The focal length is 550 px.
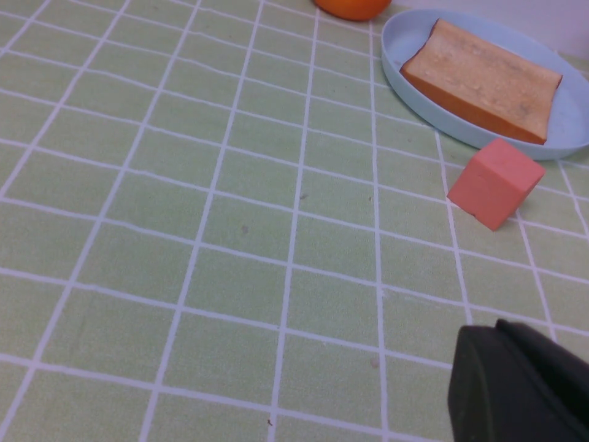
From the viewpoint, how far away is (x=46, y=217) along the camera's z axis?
25.6 centimetres

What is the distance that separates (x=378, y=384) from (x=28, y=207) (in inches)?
7.05

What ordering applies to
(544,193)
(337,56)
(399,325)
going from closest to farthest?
(399,325) < (544,193) < (337,56)

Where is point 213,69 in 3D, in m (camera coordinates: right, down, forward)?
(-0.055, -0.102, 0.375)

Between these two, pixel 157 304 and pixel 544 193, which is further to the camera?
pixel 544 193

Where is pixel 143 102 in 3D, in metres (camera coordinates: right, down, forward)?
(-0.091, -0.071, 0.332)

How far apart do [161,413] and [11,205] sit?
0.123m

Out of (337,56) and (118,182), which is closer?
(118,182)

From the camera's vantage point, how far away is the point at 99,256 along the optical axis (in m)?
0.248

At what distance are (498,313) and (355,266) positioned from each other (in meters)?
0.078

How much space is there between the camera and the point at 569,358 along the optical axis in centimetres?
9.8

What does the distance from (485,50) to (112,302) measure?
1.217 feet

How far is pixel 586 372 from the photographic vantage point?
0.307ft

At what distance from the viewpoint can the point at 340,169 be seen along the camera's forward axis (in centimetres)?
33.7

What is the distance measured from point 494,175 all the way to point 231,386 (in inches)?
7.62

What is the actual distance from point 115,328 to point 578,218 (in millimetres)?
299

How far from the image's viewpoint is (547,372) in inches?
3.68

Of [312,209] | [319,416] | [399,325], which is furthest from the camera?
[312,209]

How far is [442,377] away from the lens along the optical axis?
25.3 centimetres

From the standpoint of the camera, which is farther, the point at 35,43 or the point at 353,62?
the point at 353,62

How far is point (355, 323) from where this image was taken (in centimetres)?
26.1

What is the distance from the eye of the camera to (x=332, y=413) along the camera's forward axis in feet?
0.745

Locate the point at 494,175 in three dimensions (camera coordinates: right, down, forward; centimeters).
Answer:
(11.4, -2.6, 32.0)
